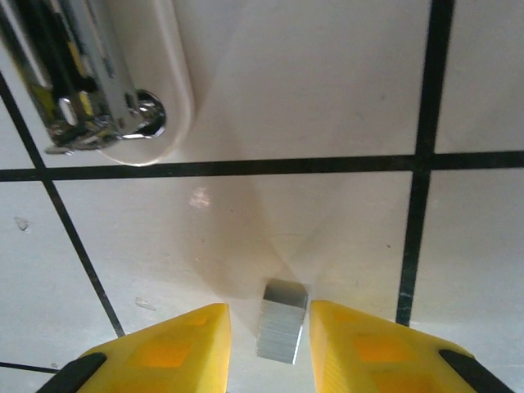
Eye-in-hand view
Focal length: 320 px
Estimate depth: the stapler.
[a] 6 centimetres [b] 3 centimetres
[a] 6 centimetres
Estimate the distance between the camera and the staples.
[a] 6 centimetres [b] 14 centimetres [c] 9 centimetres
[c] 9 centimetres
